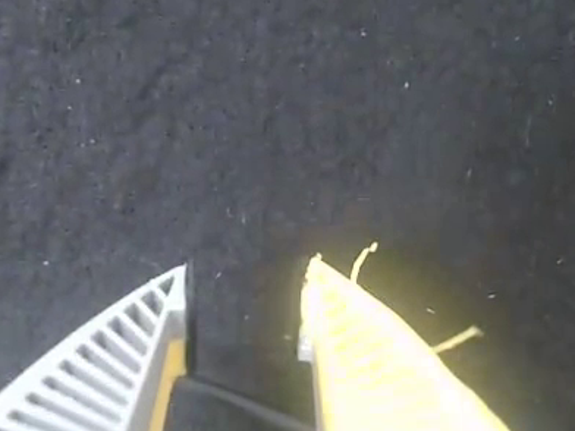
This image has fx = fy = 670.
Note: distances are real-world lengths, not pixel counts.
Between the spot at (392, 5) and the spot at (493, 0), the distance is 2.8 centimetres.
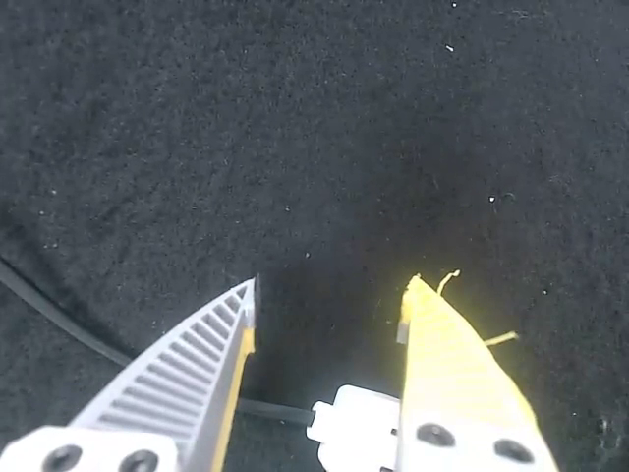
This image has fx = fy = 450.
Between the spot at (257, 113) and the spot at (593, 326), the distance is 16.7 centimetres.
